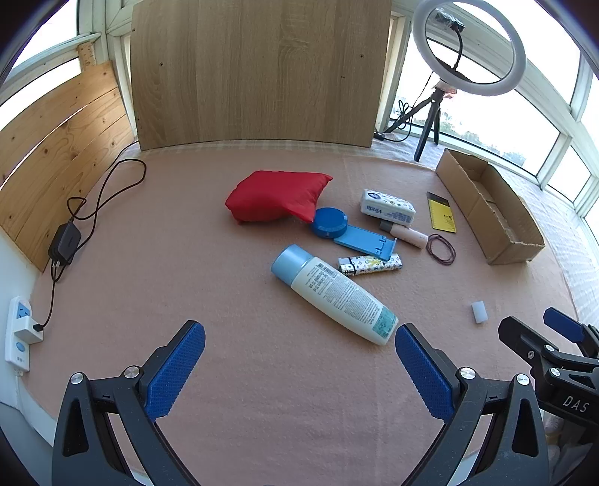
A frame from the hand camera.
What is the direct line distance between the surface at 134,97 and the surface at 209,68?
20.8 centimetres.
How far away from the viewer does the surface at 358,200 sit?
37.1 centimetres.
Is the surface at 370,381 further back in the scene than the surface at 436,200?
No.
How far back from the lens is the surface at 209,68?
33.5 centimetres.
What's the distance to the surface at 356,217 from the camera position?
34.8 centimetres.
What is the depth value of the surface at 134,97?
34.4 centimetres.
Need depth of the surface at 160,100 from the camera.
36.9 centimetres.
